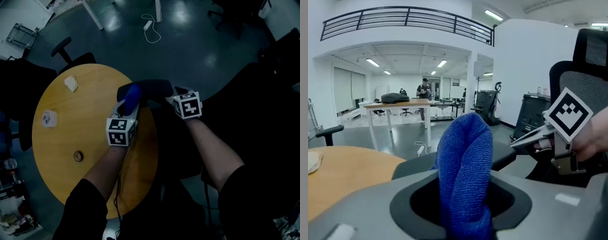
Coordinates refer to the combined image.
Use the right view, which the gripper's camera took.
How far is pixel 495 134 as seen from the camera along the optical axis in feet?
7.570

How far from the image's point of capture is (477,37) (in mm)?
2925

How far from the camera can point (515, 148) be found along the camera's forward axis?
20.1 centimetres

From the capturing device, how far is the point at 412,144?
1.645 m

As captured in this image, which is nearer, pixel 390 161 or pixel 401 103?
pixel 390 161

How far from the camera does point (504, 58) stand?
9.000ft

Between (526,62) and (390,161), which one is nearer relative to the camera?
(390,161)

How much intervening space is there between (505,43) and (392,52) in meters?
3.922

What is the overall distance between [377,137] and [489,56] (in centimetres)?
415.9

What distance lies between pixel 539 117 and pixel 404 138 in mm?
2574

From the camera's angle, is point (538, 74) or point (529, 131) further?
point (538, 74)

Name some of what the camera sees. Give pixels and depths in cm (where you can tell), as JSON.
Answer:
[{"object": "cloth", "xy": [467, 173]}, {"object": "armrest", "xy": [504, 152], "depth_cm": 18.2}]

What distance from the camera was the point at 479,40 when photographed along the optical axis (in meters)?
2.970

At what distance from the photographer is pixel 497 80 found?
10.356 feet

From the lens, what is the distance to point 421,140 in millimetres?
1805

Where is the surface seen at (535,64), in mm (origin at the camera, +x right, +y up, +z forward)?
(1979, 1455, 1876)

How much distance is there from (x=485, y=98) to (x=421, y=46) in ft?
8.320

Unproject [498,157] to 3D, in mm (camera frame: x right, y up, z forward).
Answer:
(76, -71, 166)
